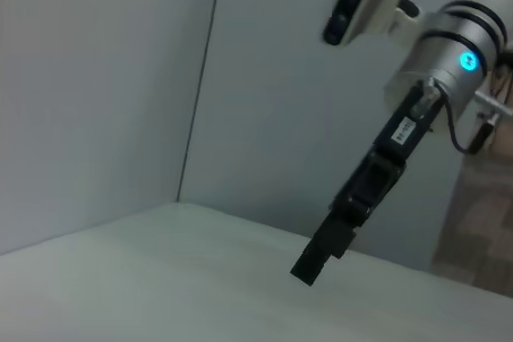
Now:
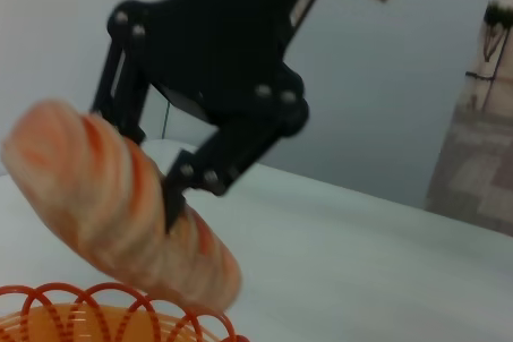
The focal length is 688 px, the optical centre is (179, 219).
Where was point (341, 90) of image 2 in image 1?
[350, 154]
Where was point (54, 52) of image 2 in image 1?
[78, 128]
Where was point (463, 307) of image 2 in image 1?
out of view
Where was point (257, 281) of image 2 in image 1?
out of view
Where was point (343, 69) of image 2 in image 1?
[351, 135]
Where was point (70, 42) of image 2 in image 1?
[92, 117]
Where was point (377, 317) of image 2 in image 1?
out of view
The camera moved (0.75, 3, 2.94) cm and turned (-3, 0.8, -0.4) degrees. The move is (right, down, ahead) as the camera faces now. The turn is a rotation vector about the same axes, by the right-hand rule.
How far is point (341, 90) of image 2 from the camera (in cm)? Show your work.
In image 1: (350, 154)
Lens distortion: small
Corrected for the turn = (350, 154) rotated by (3, -0.8, 0.4) degrees = (341, 119)
Disparity in y = 119 - 90 = 29 px
Pixels from centre = 119 - 219 = -100 px
Depth = (focal length * move down - pixels from centre * move ahead) / disparity = (688 * 3 - (-100) * 2.94) / 29 = (2064 - (-294)) / 29 = 2358 / 29 = 81.3 cm
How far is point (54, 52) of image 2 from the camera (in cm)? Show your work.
In image 1: (78, 128)
Lens distortion: small
Corrected for the turn = (78, 128) rotated by (3, -0.8, 0.4) degrees = (68, 90)
Disparity in y = 90 - 52 = 38 px
Pixels from centre = 90 - 219 = -129 px
Depth = (focal length * move down - pixels from centre * move ahead) / disparity = (688 * 3 - (-129) * 2.94) / 38 = (2064 - (-379.26)) / 38 = 2443.26 / 38 = 64.3 cm
